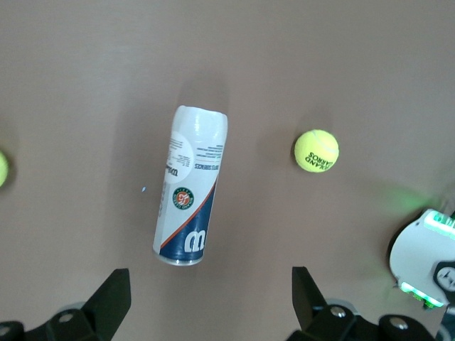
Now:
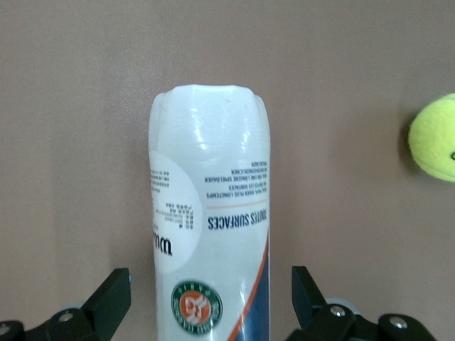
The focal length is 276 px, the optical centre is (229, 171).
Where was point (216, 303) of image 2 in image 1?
[192, 198]
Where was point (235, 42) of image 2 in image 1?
[220, 80]
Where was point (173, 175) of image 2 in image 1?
[184, 143]
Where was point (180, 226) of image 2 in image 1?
[183, 165]
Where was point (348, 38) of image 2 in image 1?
[277, 89]
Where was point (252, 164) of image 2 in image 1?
[216, 145]
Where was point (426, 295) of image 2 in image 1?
[289, 226]
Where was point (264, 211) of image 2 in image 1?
[217, 166]
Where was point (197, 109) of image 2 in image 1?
[199, 119]
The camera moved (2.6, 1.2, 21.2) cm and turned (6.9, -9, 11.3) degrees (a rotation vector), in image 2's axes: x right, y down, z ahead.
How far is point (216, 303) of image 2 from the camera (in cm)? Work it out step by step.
In image 1: (192, 198)
Lens distortion: small
Corrected for the turn = (192, 198) rotated by (-6.9, 9, -11.3) degrees = (244, 234)
Shift in y = 234 - 303 = -69 px
Pixels from centre = 234 - 171 = 63 px
Depth = (focal length * move down - pixels from centre * move ahead) / shift = (276 * 1.2 - 63 * 21.2) / (-69) = (331.2 - 1335.6) / (-69) = -1004.4 / (-69) = 14.6 cm
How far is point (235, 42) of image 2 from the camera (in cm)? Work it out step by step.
In image 1: (220, 80)
Lens distortion: small
Corrected for the turn = (220, 80) rotated by (-6.9, 9, -11.3) degrees = (249, 114)
Shift in y = 114 - 42 = 72 px
Pixels from centre = 114 - 171 = -57 px
Depth = (focal length * move down - pixels from centre * move ahead) / shift = (276 * 1.2 - (-57) * 21.2) / 72 = (331.2 - (-1208.4)) / 72 = 1539.6 / 72 = 21.4 cm
